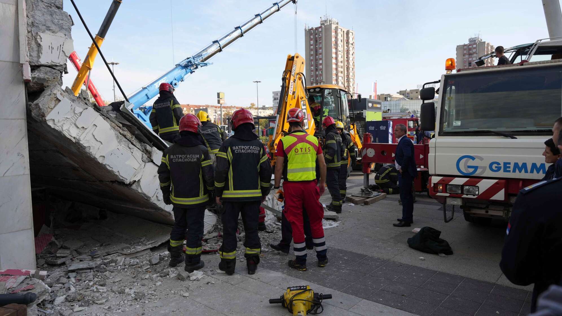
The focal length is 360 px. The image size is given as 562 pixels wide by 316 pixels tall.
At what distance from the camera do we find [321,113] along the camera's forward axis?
9.41 m

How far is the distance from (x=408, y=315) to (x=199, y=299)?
206cm

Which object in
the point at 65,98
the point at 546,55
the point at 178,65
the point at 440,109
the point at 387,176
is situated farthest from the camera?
the point at 178,65

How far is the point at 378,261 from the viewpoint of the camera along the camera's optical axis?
15.7 feet

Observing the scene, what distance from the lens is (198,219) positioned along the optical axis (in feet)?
14.6

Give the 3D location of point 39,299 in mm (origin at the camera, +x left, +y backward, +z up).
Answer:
(2259, -3340, -1323)

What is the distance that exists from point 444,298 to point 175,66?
1496 cm

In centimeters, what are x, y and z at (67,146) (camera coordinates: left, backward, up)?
(265, -442, 14)

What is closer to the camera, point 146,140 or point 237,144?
point 237,144

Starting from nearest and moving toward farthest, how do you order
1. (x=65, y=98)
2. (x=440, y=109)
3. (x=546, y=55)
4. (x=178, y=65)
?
(x=65, y=98) < (x=440, y=109) < (x=546, y=55) < (x=178, y=65)

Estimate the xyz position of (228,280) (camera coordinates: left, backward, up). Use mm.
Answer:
(617, -4176, -1440)

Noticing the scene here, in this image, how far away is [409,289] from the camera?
153 inches

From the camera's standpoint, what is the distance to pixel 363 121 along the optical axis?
60.7ft

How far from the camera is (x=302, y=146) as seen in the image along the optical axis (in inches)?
179

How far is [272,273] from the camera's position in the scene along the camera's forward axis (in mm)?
4387

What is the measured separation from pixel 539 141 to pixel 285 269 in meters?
3.45

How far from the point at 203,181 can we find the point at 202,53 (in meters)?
13.1

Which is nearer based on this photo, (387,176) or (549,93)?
(549,93)

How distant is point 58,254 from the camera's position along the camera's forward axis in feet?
16.0

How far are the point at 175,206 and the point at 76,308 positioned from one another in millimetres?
1476

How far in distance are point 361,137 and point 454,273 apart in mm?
12066

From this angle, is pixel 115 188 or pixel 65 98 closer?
pixel 65 98

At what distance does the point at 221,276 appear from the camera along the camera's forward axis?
14.1ft
